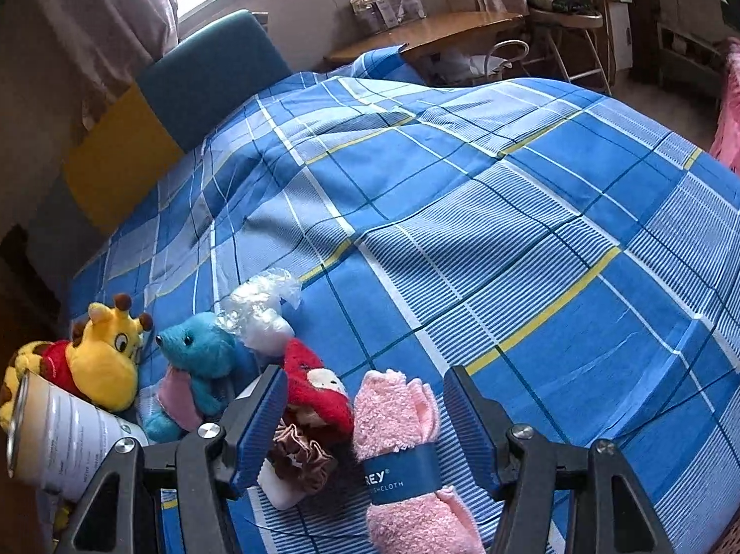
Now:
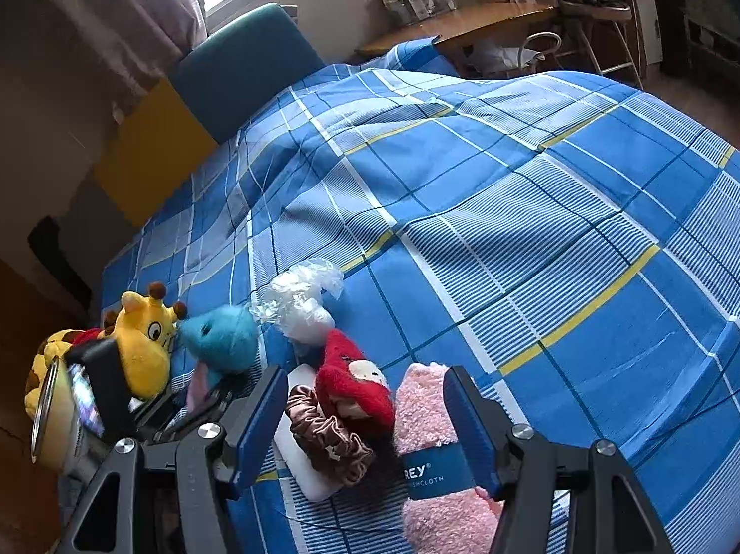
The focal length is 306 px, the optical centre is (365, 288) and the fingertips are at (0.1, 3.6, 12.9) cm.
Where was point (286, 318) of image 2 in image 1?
[246, 329]
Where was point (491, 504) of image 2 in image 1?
[454, 507]
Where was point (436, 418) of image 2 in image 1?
[393, 424]
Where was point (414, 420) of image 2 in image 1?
[371, 427]
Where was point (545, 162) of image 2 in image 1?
[504, 169]
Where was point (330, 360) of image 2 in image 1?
[289, 369]
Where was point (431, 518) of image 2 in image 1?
[393, 523]
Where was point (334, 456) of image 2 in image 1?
[296, 463]
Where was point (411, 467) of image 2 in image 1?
[371, 473]
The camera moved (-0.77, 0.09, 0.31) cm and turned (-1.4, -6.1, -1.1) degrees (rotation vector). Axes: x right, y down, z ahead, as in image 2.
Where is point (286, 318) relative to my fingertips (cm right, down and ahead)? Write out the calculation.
In image 1: (246, 329)
Lens distortion: small
Without the rotation = (246, 329) rotated by (1.4, 6.1, 1.1) degrees = (282, 318)
Parallax in x = 282 - 286 = -4 px, too small to triangulate
Depth by eye ≈ 23.7 cm
Right of the camera = (x - centre x) × depth / focal length = (286 - 365) × 23.7 / 306 = -6.1 cm
Down from the camera = (y - centre y) × depth / focal length = (318 - 288) × 23.7 / 306 = 2.3 cm
Offset = (right, down, depth) - fingertips = (-6.1, 2.3, 23.7) - (0.1, 3.6, 12.9) = (-6.2, -1.3, 10.8) cm
Between the fingers? no
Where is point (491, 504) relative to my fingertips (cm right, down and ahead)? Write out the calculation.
In image 1: (454, 507)
Lens distortion: too large to triangulate
Depth by eye ≈ 11.0 cm
Right of the camera ≈ 6.0 cm
Down from the camera ≈ 10.3 cm
Offset = (right, down, depth) - fingertips = (6.0, 10.3, 11.0) - (0.1, 3.6, 12.9) = (5.9, 6.7, -1.9) cm
Between the fingers? no
